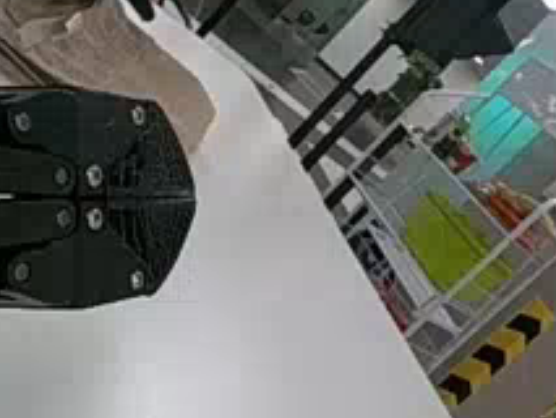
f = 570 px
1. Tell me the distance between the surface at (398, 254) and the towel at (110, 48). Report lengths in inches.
76.2 in.
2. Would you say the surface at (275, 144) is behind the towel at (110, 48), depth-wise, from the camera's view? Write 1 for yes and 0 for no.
1
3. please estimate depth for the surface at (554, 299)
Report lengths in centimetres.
209.1 cm.
